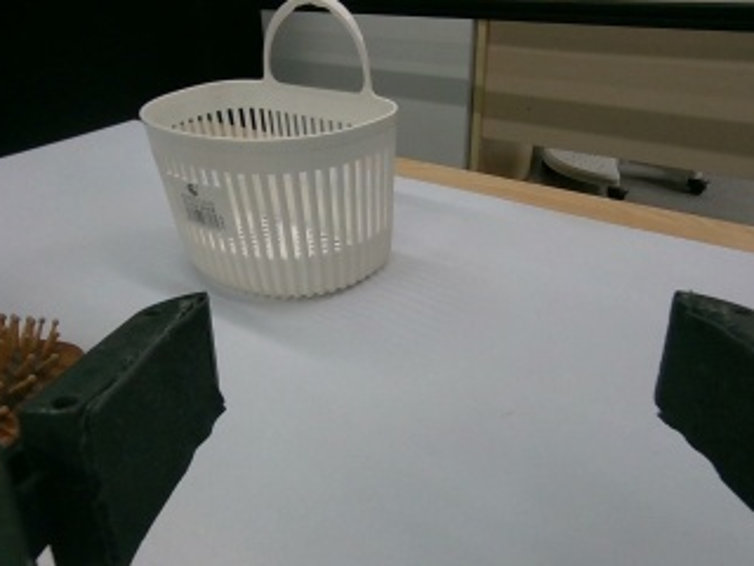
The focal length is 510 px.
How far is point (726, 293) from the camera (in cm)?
30.5
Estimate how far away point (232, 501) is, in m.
0.194
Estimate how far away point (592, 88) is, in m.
1.309
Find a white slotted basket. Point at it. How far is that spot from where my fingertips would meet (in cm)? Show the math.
Where the fingertips would meet: pixel (432, 312), depth ≈ 11.2 cm
White slotted basket: pixel (269, 201), depth ≈ 26.7 cm
Ahead = object depth - fingertip depth = 26.7 - 11.2 = 15.5 cm
Right of the fingertips ≈ -7.3 cm
Down from the fingertips ≈ -4.9 cm
Distance = sqrt(ahead^2 + right^2 + down^2) = sqrt(15.5^2 + (-7.3)^2 + (-4.9)^2) = 17.8 cm
